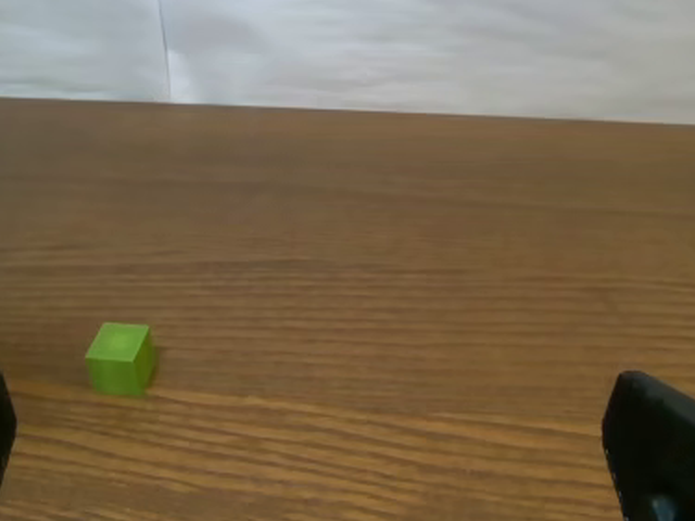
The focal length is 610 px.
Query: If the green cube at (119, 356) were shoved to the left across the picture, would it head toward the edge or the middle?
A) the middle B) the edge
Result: B
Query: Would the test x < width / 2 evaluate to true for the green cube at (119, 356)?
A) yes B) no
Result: A
